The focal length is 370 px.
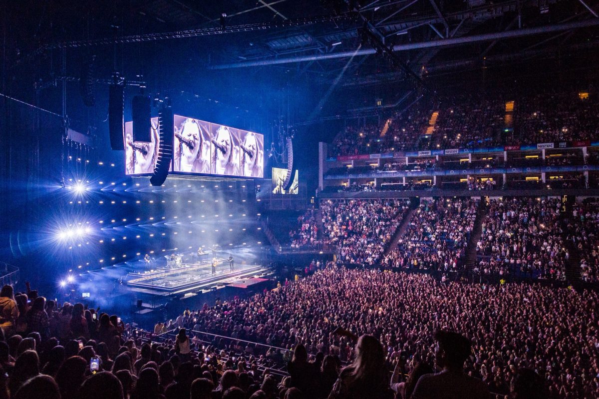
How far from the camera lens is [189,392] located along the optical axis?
3053mm

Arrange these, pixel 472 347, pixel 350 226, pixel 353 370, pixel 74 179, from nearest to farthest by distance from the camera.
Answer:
pixel 353 370 → pixel 472 347 → pixel 74 179 → pixel 350 226

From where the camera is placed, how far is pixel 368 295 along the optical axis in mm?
14258

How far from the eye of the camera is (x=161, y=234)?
76.1 feet

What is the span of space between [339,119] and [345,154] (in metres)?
3.54

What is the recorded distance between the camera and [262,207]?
97.7 feet

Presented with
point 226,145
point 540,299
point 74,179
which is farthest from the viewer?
point 226,145

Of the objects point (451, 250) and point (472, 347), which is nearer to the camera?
point (472, 347)

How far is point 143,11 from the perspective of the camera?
620 inches

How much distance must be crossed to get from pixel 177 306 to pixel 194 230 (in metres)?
9.59

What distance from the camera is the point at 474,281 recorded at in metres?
19.5

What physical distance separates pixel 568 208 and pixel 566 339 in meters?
18.4

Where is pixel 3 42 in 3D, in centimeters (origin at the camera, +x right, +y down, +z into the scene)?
(-974, -516, 1212)

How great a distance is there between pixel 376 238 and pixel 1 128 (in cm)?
2187

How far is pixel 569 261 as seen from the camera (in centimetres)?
1970

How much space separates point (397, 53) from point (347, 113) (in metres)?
12.5

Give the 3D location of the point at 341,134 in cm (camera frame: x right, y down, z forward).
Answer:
(424, -660, 3744)

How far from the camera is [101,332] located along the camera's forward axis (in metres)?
5.70

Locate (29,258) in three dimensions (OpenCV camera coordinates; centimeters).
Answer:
(-1033, 227, 1408)

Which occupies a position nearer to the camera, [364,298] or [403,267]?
[364,298]

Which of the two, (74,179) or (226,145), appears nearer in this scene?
(74,179)

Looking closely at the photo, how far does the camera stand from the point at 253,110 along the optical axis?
27078 millimetres

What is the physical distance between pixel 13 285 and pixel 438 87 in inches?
1363
